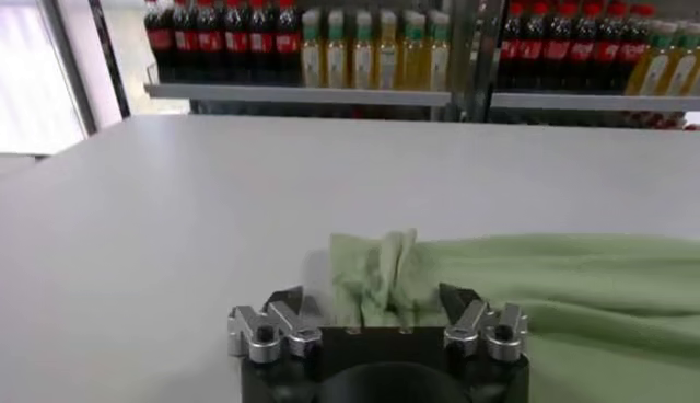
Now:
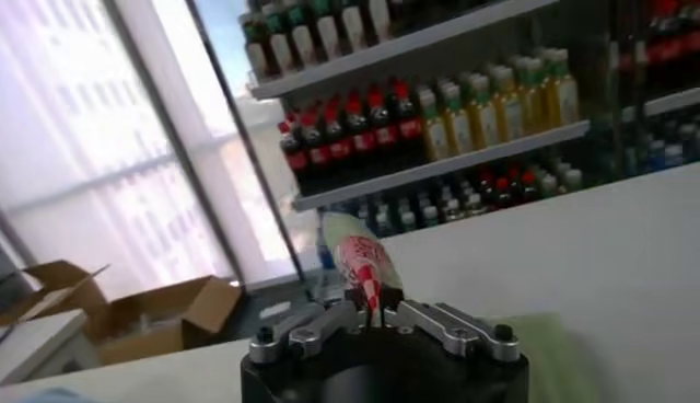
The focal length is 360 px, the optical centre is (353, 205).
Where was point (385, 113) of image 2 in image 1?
[263, 19]
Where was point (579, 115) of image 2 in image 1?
[445, 86]
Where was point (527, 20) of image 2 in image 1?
out of view
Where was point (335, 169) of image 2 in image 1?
[201, 61]
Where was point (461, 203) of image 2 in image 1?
hidden
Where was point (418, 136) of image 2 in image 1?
[292, 54]
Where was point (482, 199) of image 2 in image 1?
hidden
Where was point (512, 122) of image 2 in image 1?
[385, 70]
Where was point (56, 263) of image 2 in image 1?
out of view
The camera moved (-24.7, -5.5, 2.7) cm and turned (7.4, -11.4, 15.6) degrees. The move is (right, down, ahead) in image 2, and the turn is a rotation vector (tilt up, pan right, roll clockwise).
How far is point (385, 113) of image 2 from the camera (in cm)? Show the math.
Match in image 1: (263, 19)
Lens distortion: small
Corrected for the turn = (263, 19) rotated by (-7.4, 11.4, -15.6) degrees = (302, 99)
Shift in x = 302 - 385 = -83 px
Pixels from centre = 302 - 353 = -51 px
Depth = (focal length × move right - pixels from centre × move ahead) / shift = (360 × (-24.7) - (-51) × 2.7) / (-83) = (-8892 - (-137.7)) / (-83) = -8754.3 / (-83) = 105.5 cm
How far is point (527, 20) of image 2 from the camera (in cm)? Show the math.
Match in image 1: out of view, so can't triangulate
Depth ≈ 120.8 cm
